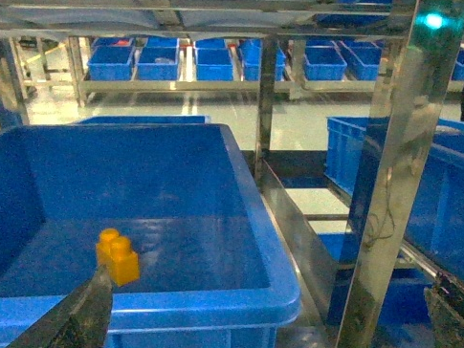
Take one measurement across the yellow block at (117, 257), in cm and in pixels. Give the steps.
Actual size ≈ 7.8 cm
Edges: (102, 232), (132, 282)
Size in the image = sqrt((132 - 102)^2 + (282 - 232)^2) = 58 px
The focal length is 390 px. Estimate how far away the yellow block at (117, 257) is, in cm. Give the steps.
Distance = focal length * actual size / size in the image = 390 * 7.8 / 58 = 52.4 cm
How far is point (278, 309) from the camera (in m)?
0.211
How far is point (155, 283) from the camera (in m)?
0.519
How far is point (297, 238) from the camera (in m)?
0.680
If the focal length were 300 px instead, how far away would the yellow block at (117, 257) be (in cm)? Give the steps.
Distance = focal length * actual size / size in the image = 300 * 7.8 / 58 = 40.3 cm
